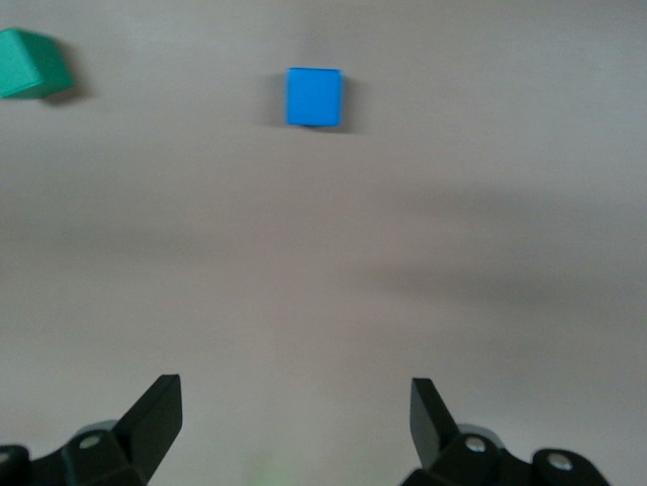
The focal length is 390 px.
<question>Set the gripper width for the blue block at <313, 100>: how wide is it? Roughly is fine. Answer in a sentence.</question>
<answer>The breadth of the blue block at <313, 100> is about 5 centimeters.</answer>
<question>Find the distance between the blue block at <313, 100> and the camera. Roughly is fine. Answer in a sentence.</question>
<answer>The camera's distance to the blue block at <313, 100> comes out to 35 centimeters.</answer>
